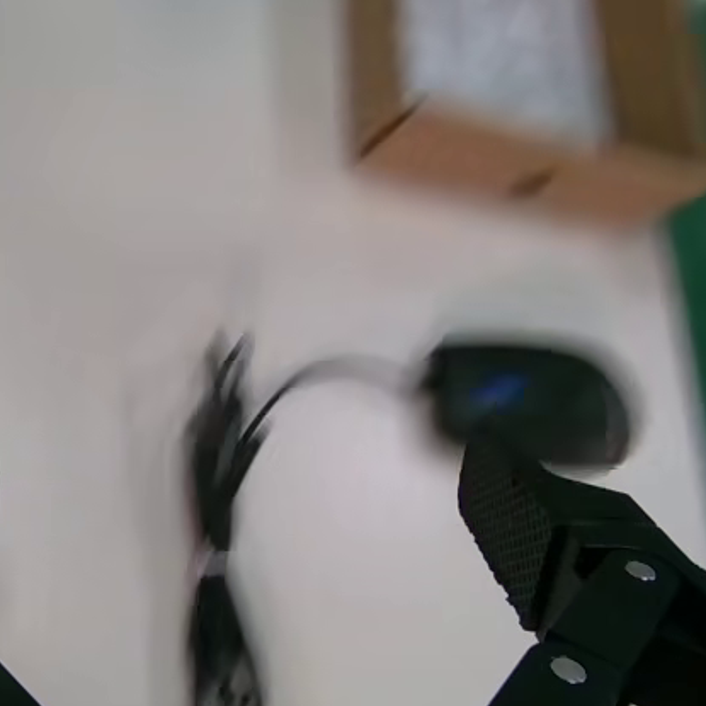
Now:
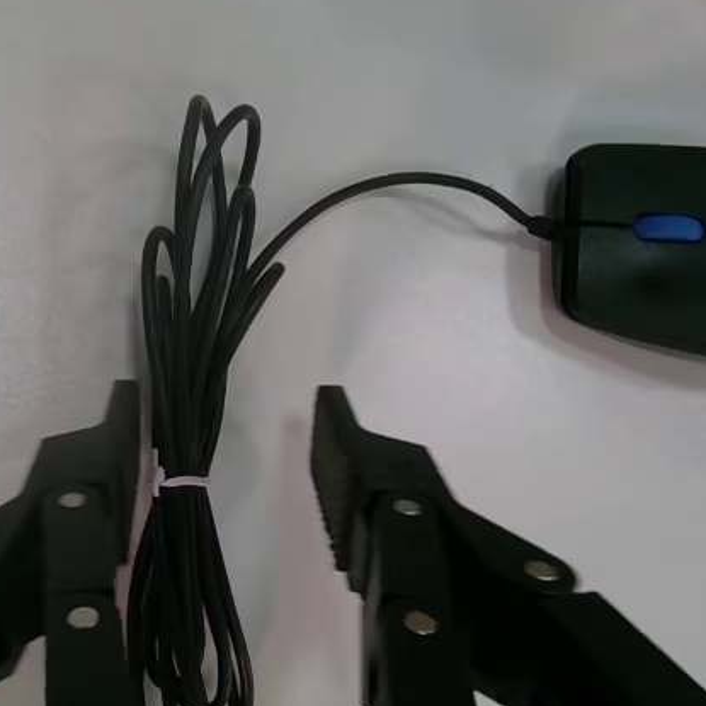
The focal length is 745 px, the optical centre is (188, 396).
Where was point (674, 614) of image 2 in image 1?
hidden
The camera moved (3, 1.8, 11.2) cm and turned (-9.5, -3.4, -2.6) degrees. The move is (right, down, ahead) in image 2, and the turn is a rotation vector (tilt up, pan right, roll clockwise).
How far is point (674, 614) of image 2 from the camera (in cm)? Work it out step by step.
Same point in image 1: hidden, so can't triangulate
Depth by eye ≈ 22.4 cm
